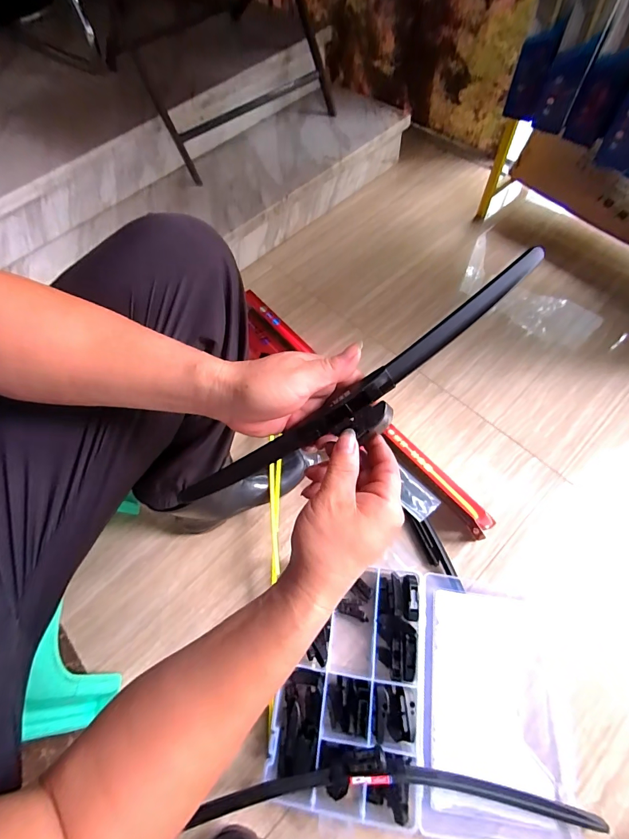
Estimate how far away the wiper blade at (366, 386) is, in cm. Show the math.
Edge pixels: (191, 501), (545, 253)
Physical size ≈ 37.3 cm
Size in pixels = √((545 − 191)² + (501 − 253)²) = 432 px
Focal length ≈ 380 px
Distance = focal length × physical size / size in pixels = 380 × 37.3 / 432 = 32.8 cm
